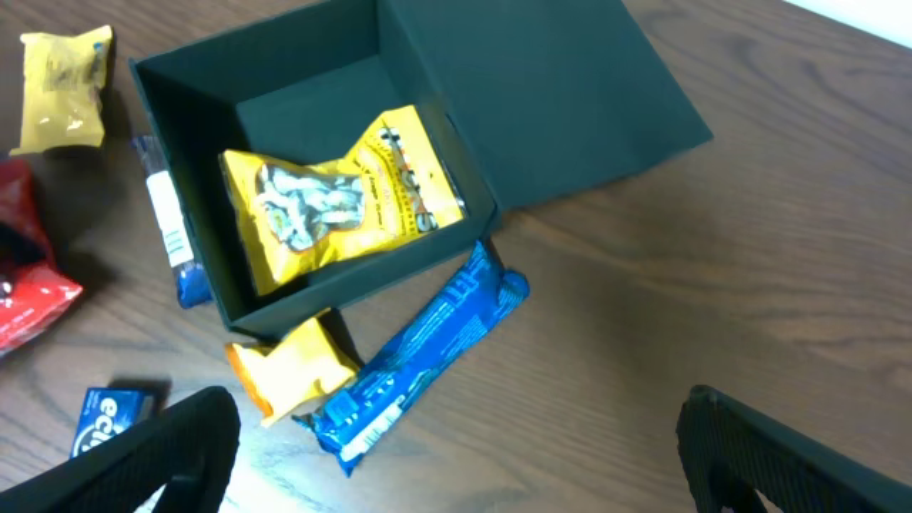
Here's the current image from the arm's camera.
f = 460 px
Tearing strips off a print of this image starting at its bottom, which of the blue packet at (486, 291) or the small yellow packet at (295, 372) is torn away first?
the small yellow packet
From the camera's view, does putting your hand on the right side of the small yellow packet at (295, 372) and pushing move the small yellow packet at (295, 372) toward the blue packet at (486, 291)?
no
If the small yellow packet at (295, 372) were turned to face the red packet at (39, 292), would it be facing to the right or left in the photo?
left
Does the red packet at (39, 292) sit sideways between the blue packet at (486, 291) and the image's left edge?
yes
